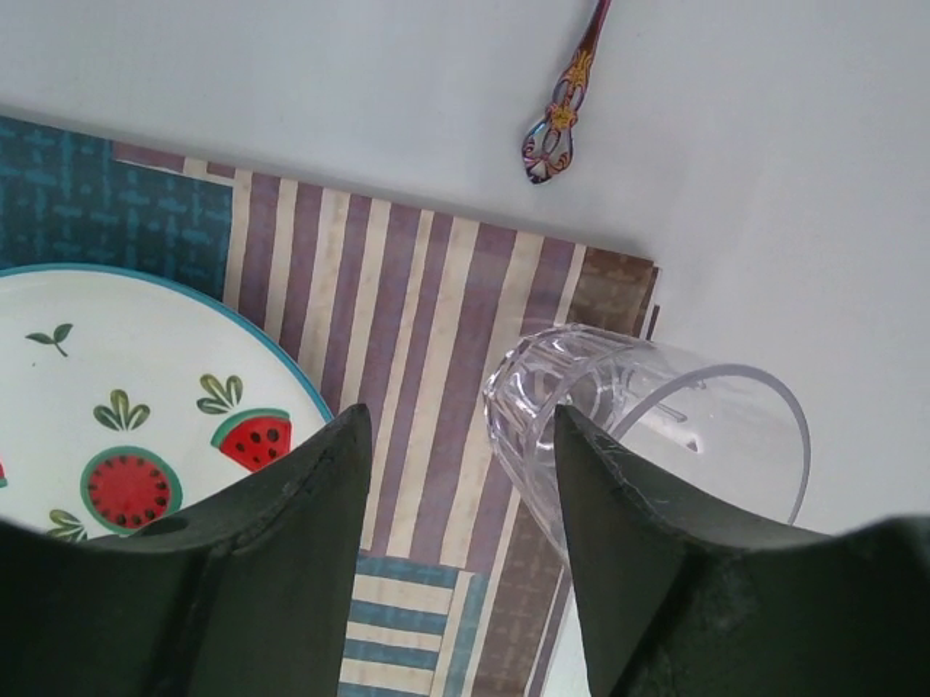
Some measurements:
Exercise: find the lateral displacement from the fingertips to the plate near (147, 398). left 13.1 centimetres
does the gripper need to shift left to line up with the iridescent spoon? no
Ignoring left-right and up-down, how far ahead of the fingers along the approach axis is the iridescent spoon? 12.7 centimetres
